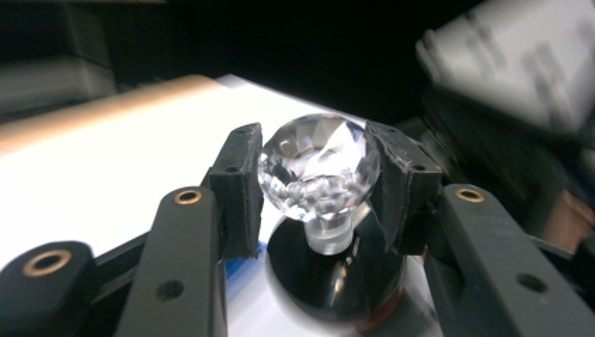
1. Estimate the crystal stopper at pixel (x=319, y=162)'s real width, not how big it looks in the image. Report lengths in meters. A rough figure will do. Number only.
0.03
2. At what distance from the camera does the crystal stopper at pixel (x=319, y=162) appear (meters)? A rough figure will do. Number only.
0.09
